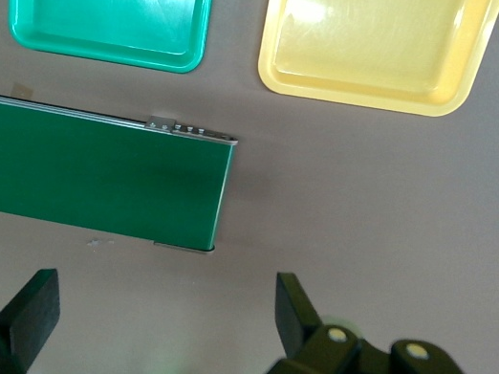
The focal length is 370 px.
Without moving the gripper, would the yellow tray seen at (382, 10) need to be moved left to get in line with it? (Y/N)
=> Y.
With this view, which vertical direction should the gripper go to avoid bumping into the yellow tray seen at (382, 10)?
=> Down.
